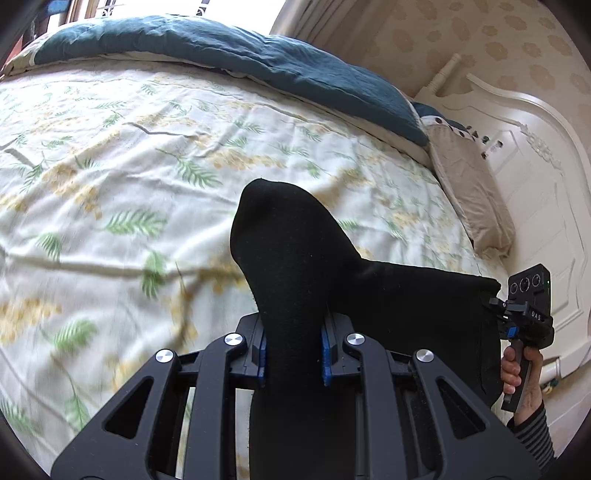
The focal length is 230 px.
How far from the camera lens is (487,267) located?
0.45 metres

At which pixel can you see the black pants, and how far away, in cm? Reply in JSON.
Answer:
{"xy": [296, 266], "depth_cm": 10.6}

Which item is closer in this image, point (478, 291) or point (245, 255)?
point (245, 255)

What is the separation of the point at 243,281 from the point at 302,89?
45.0 centimetres

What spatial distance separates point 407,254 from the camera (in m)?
0.30

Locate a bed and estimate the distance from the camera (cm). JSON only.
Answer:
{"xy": [129, 185], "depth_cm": 16.2}

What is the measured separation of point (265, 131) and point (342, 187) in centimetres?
14.4

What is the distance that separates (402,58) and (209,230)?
57.58 inches

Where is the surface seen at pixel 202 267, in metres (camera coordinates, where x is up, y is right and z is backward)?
(-0.021, -0.069, -0.157)

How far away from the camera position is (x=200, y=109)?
0.28 metres

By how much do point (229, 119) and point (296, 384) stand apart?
1.080 ft

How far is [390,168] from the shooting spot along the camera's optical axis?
18.29 inches

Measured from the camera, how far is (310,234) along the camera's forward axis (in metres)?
0.12

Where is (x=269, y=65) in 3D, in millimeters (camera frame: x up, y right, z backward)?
(373, -56, -382)

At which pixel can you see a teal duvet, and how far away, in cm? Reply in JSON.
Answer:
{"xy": [229, 52], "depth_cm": 34.0}

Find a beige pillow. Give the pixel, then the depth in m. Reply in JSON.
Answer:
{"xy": [469, 199], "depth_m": 0.489}

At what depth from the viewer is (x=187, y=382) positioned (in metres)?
0.06

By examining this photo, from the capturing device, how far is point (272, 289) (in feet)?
0.34

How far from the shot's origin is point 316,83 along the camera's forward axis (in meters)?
0.42

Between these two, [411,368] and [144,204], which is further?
[144,204]

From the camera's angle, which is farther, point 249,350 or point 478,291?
point 478,291
